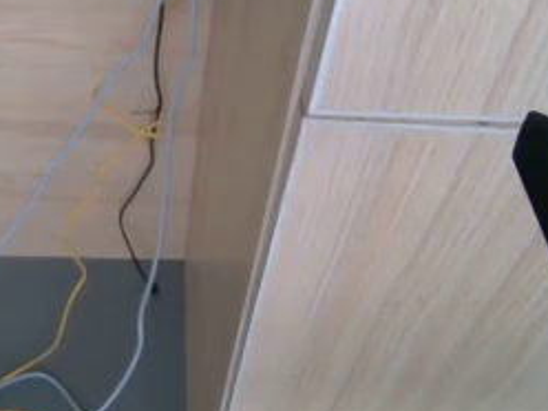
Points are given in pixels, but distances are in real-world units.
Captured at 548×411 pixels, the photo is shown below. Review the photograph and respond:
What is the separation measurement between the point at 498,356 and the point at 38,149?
69.7cm

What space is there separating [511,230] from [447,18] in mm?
169

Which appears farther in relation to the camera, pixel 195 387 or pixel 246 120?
pixel 195 387

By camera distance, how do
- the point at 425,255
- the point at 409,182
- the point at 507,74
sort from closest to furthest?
the point at 507,74 → the point at 409,182 → the point at 425,255

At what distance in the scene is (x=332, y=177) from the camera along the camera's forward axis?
1.346ft

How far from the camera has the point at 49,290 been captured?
1.172m

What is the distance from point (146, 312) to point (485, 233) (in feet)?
2.621

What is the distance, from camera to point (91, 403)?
1.083 m

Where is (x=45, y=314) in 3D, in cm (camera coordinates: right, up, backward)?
(-35.7, -17.2, -114.8)

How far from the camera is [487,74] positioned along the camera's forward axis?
363mm

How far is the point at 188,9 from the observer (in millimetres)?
862

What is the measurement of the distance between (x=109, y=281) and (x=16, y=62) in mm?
417

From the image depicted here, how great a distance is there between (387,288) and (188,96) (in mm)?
537

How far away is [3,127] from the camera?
0.996m

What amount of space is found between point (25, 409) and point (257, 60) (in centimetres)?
76.8

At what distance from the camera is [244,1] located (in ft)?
1.890

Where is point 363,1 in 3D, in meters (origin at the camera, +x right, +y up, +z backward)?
(0.038, 0.088, -0.324)

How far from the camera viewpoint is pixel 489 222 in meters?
0.452

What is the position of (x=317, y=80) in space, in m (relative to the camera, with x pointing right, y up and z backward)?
(0.020, 0.059, -0.356)

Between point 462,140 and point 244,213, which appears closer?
point 462,140

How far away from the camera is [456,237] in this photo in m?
0.460

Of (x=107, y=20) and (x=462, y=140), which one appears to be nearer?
(x=462, y=140)

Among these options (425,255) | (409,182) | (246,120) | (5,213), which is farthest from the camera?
(5,213)
